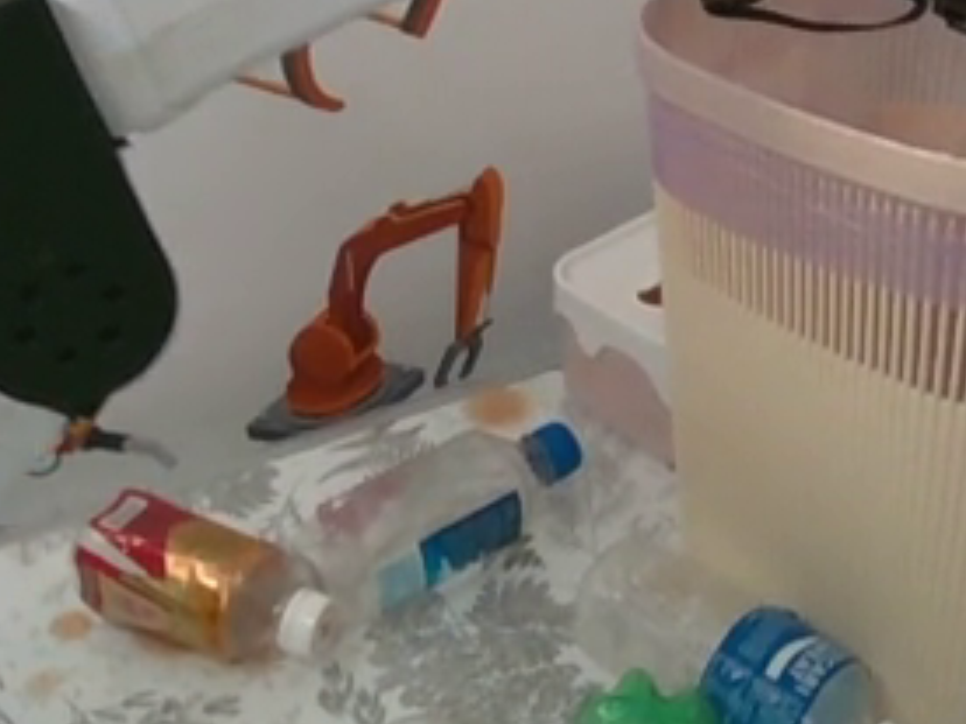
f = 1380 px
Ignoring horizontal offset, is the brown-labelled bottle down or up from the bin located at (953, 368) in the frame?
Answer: Down
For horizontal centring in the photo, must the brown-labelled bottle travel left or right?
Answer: Right
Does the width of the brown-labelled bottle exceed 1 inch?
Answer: Yes
